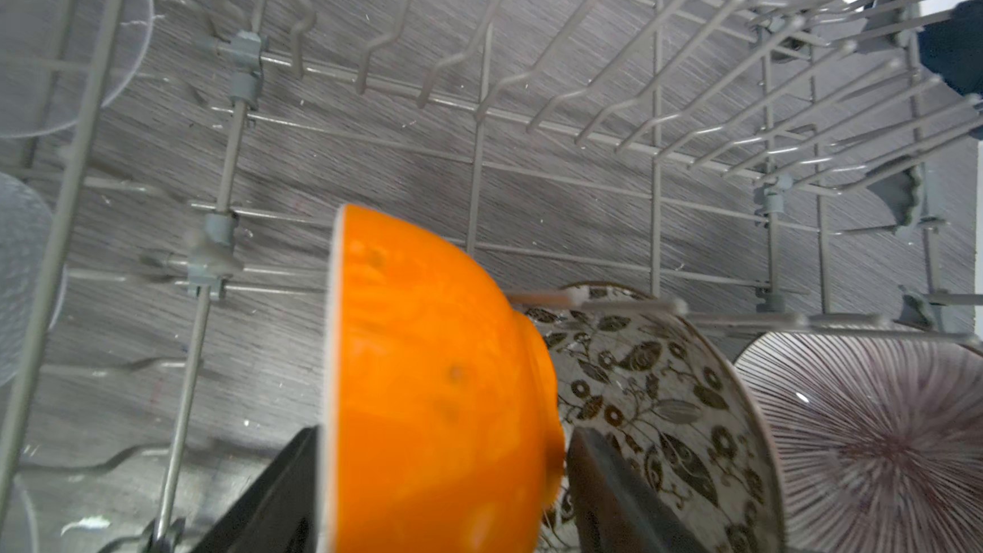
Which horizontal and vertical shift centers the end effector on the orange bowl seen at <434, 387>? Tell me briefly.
5 mm left and 28 mm up, then it's aligned.
